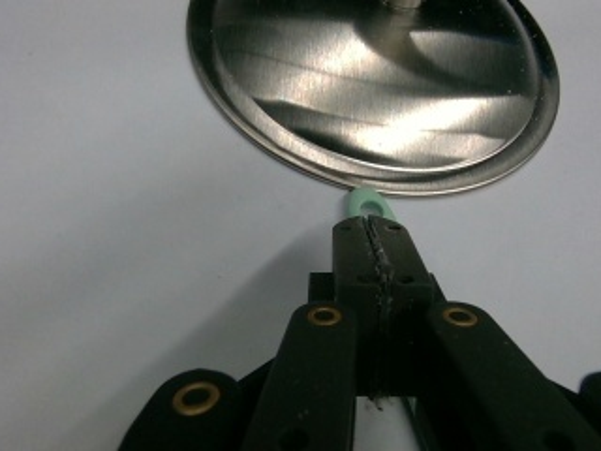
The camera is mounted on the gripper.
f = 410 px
I want to know how far point (427, 162) is from the camera. In cm, please.
about 13.3 cm
Determine whether point (340, 93) or point (416, 294) is closer to the camera.
point (416, 294)
Which of point (246, 367) and point (77, 49) is at the front, depth-wise?
point (246, 367)
In this picture, how far from the camera is point (194, 348), in cm?
about 10.7 cm
Tell me the distance between the camera and point (284, 153). In cm, please.
about 13.2 cm
Quick check: how far is point (340, 93) from point (284, 153), in cm?
about 3.1 cm
